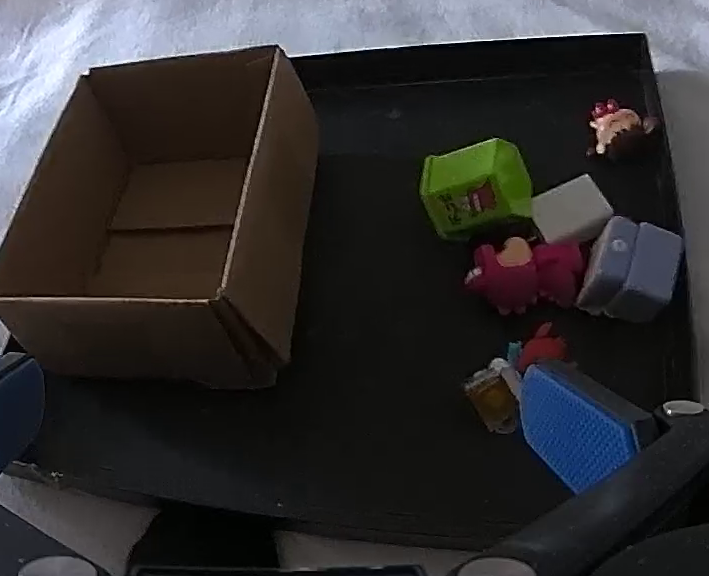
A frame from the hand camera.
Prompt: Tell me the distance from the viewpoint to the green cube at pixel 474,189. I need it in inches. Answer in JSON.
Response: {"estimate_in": 15.1}

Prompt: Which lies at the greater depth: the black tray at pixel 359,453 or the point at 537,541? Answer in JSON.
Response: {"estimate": "black tray at pixel 359,453"}

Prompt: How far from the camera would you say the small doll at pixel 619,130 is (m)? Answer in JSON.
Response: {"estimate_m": 0.411}

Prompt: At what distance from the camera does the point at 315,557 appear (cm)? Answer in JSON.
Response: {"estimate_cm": 34.5}

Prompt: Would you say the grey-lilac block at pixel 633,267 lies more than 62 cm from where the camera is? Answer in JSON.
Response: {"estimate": false}

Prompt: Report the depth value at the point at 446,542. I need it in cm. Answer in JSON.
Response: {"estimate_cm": 32.3}

